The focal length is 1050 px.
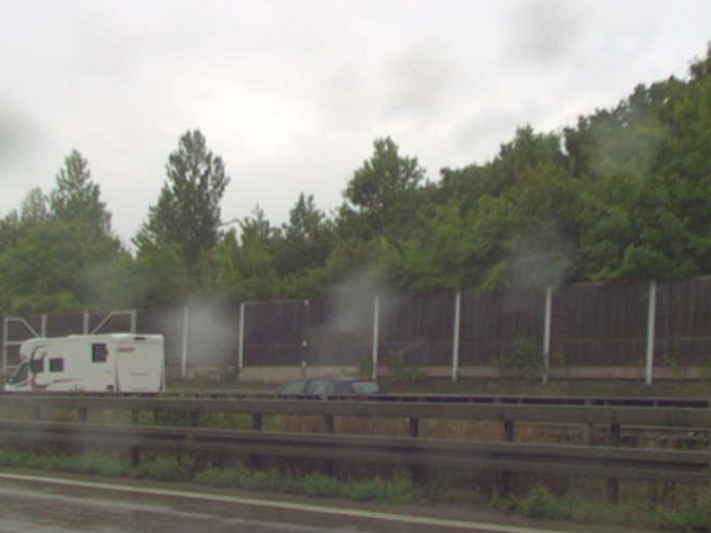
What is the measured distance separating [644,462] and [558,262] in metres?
28.7

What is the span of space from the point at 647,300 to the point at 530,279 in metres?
4.53

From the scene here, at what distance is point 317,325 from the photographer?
46.4m

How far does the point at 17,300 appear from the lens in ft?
210

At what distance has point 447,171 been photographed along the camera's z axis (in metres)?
59.8

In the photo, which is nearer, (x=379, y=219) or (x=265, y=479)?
(x=265, y=479)

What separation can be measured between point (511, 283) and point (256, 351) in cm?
1374

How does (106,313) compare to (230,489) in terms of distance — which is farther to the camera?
(106,313)

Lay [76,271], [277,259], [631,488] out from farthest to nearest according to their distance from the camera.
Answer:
[76,271] > [277,259] > [631,488]

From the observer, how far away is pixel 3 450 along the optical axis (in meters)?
16.9

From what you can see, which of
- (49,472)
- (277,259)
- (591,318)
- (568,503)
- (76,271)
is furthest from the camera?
(76,271)

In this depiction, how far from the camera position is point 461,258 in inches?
1661

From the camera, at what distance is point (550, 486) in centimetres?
1208

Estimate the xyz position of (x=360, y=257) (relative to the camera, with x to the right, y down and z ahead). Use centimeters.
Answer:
(16, -35, 4544)

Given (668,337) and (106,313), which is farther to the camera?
(106,313)

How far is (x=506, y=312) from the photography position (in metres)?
40.6

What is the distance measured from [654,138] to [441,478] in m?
29.2

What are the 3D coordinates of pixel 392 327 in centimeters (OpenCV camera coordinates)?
(148, 251, 4369)

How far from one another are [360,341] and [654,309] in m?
12.8

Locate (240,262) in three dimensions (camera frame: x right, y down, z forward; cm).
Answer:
(-609, -20, 5529)

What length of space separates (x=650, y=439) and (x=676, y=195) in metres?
28.0

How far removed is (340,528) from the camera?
12.7m

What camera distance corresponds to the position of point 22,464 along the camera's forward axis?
16.7m
